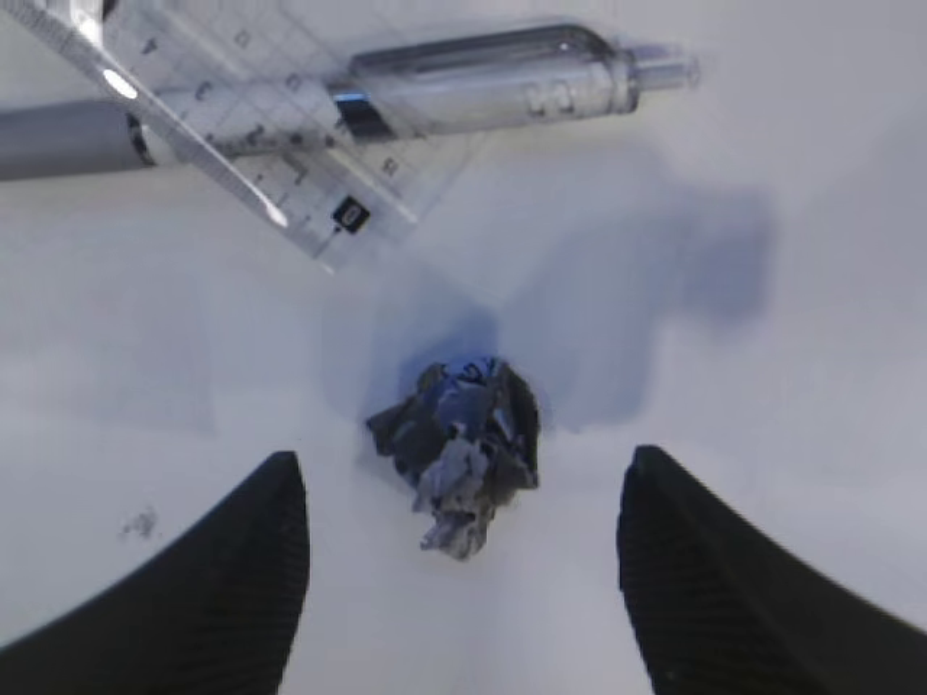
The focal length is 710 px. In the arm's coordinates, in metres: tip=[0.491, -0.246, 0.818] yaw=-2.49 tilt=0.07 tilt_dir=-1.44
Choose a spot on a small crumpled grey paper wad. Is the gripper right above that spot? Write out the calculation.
Small crumpled grey paper wad: at (461, 452)
Where the gripper would land: (459, 468)
Offset right in the image ≈ 0.001 m
Offset up in the image ≈ 0.003 m
Image right, in the arm's axes = (cos(yaw), sin(yaw)) = (cos(-2.49), sin(-2.49)) = (-0.795, -0.606)
Image up, in the arm's axes = (-sin(yaw), cos(yaw)) = (0.606, -0.795)
Move = offset right × image right + offset up × image up = 0.001 × (-0.795, -0.606) + 0.003 × (0.606, -0.795) = (0.001, -0.003) m
Target = tip + move = (0.491, -0.246) + (0.001, -0.003) = (0.492, -0.249) m
Length of the move = √(0.001² + (-0.003)²) = 0.003 m
Lined up (within 0.02 m)? 0.003 < 0.02, so yes
